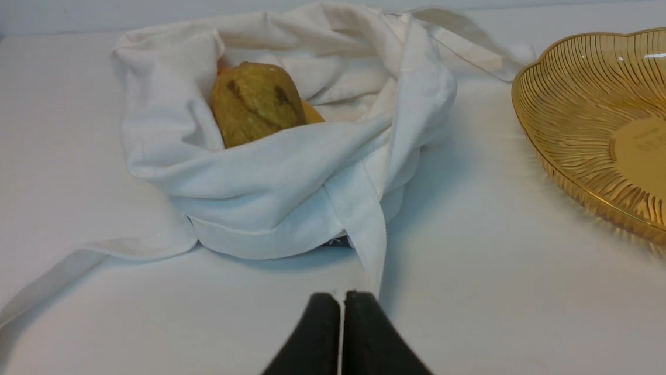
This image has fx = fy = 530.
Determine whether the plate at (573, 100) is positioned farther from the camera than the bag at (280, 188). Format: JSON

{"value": true}

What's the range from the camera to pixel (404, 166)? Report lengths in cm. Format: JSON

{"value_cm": 28.2}

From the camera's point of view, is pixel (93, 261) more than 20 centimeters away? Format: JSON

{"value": true}

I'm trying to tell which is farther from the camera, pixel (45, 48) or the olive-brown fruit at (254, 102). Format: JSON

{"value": "pixel (45, 48)"}

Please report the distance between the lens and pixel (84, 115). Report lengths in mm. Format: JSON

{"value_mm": 449}

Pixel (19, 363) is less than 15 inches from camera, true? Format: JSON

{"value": true}

